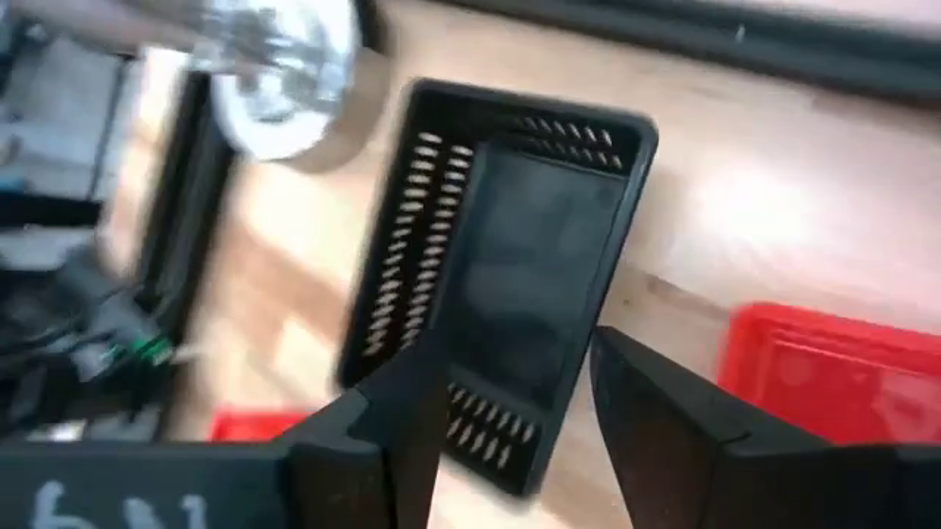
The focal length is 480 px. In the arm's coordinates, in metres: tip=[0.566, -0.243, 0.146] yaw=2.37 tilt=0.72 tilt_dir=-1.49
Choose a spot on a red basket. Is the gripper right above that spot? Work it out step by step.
Red basket: pixel (838, 373)
Spot straight below the gripper: (666, 327)
Offset right in the image ~ 0.070 m
Offset up in the image ~ -0.018 m
Image right, in the arm's axes = (cos(yaw), sin(yaw)) = (cos(2.37), sin(2.37)) = (-0.717, 0.697)
Image up, in the arm's axes = (-sin(yaw), cos(yaw)) = (-0.697, -0.717)
Move = offset right * image right + offset up * image up = 0.070 * (-0.717, 0.697) + (-0.018) * (-0.697, -0.717) = (-0.038, 0.062) m
Target = tip + move = (0.566, -0.243) + (-0.038, 0.062) = (0.528, -0.181) m
Length of the move = sqrt((-0.038)**2 + 0.062**2) = 0.073 m
Lined up (within 0.02 m)? 0.073 >= 0.02, so no
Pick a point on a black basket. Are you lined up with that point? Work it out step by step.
Black basket: pixel (518, 175)
Spot straight below the gripper: (666, 327)
Offset right in the image ~ -0.081 m
Offset up in the image ~ 0.090 m
Image right, in the arm's axes = (cos(yaw), sin(yaw)) = (cos(2.37), sin(2.37)) = (-0.717, 0.697)
Image up, in the arm's axes = (-sin(yaw), cos(yaw)) = (-0.697, -0.717)
Move = offset right * image right + offset up * image up = -0.081 * (-0.717, 0.697) + 0.090 * (-0.697, -0.717) = (-0.005, -0.121) m
Target = tip + move = (0.566, -0.243) + (-0.005, -0.121) = (0.561, -0.364) m
Length of the move = sqrt((-0.005)**2 + (-0.121)**2) = 0.121 m
Lined up (within 0.02 m)? 0.121 >= 0.02, so no
